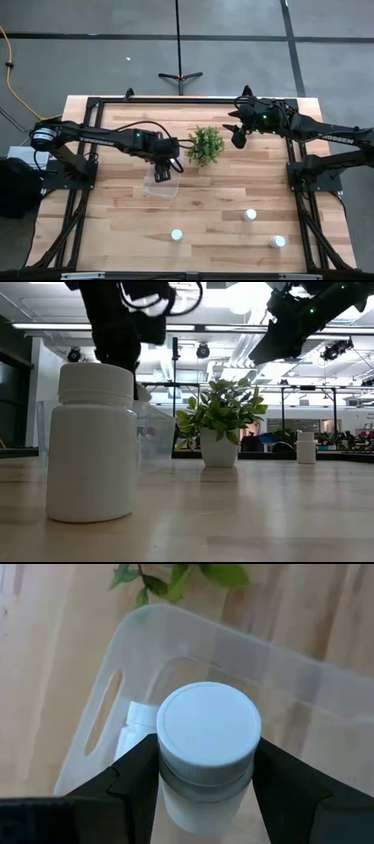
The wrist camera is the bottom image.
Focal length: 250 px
**Distance of the bin at pixel (107, 751) from the lens?
[A] 11 centimeters
[B] 21 centimeters**
B

**I want to know how far the bin at pixel (107, 751) is from pixel (303, 747).
[A] 16 centimeters
[B] 32 centimeters**
A

**Checking: how far is pixel (314, 659) from pixel (281, 629)?
[A] 6 centimeters
[B] 4 centimeters**
B

**Say the depth of pixel (314, 659).
[A] 20 centimeters
[B] 37 centimeters**
A

